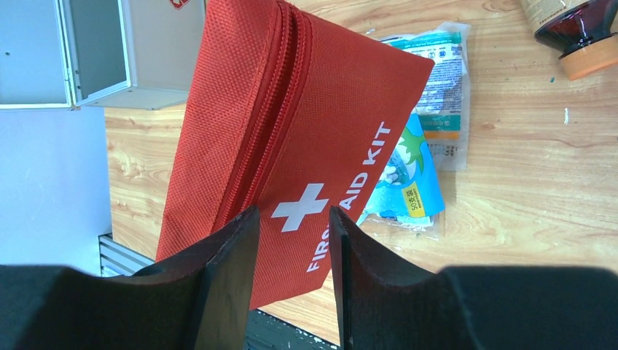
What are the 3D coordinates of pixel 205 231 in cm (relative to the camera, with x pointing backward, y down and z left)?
(-13.9, 2.6, 4.5)

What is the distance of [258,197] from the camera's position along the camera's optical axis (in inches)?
5.70

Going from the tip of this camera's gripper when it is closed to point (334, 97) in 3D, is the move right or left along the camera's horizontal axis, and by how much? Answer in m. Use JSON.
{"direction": "right", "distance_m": 0.019}

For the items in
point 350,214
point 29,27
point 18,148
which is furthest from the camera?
point 18,148

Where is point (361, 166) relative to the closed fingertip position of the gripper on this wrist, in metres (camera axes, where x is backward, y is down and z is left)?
(-0.029, -0.023, -0.037)

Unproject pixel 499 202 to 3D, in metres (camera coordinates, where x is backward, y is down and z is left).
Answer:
(-0.262, 0.025, -0.163)

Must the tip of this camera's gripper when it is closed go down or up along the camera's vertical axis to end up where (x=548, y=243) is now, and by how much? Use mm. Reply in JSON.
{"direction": "down", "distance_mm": 36}

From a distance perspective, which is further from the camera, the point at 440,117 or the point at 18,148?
the point at 18,148

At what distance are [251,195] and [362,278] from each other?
83 millimetres

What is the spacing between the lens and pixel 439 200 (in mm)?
266

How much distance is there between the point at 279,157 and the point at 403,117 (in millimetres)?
83

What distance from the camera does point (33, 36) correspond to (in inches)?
17.63

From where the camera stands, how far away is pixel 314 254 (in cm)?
19.7

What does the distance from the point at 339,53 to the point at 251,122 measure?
0.05 meters

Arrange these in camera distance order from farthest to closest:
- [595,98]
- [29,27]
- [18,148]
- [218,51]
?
[18,148] > [29,27] > [595,98] > [218,51]

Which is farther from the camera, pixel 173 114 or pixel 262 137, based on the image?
pixel 173 114

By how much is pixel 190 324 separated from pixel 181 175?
84mm

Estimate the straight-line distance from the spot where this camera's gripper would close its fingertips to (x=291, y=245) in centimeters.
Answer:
3.7

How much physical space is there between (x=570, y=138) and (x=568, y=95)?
0.105 ft

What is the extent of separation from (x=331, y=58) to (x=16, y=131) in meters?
0.70

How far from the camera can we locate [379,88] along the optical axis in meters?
0.16

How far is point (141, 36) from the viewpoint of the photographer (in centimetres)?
35.8

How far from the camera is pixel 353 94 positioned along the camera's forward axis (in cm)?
14.8

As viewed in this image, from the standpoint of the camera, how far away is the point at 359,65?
143 millimetres

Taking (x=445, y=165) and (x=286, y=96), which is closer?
(x=286, y=96)

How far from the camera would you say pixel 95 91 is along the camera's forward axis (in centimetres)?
45.5

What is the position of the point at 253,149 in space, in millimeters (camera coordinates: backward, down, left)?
(-130, -10, 21)
